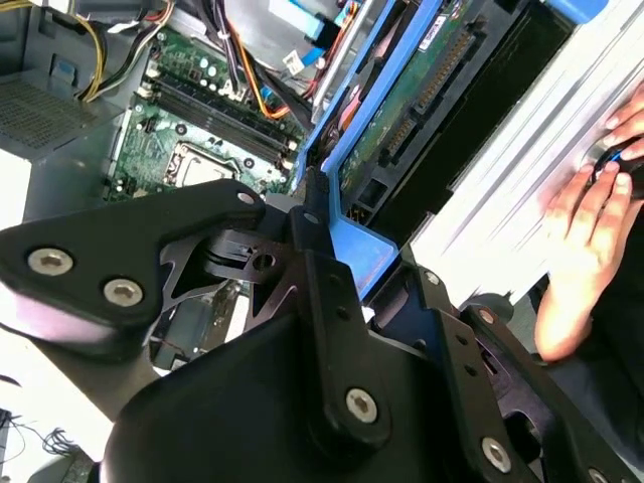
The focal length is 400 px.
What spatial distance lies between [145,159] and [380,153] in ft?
1.154

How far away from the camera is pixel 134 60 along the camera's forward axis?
365 mm

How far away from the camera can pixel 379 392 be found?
0.222ft

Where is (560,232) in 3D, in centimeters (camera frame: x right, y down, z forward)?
(26.3, -0.7, 43.3)

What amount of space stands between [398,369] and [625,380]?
58.5cm

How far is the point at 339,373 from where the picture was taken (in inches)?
2.63

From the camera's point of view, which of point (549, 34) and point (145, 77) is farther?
point (145, 77)

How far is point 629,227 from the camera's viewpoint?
0.401 m

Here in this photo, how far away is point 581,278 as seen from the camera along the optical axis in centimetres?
44.7

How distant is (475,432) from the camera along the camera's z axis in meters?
0.069

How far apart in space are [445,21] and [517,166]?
360mm

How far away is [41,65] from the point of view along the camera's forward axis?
37.9 cm

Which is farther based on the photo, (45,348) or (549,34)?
(549,34)

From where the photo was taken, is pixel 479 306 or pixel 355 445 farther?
pixel 479 306

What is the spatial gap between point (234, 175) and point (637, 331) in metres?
0.544

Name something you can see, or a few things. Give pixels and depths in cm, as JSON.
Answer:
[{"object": "disk", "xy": [353, 246], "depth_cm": 13.2}]

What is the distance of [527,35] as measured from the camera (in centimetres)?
11.4

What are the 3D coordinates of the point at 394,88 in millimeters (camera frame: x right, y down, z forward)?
(26, -53, 140)
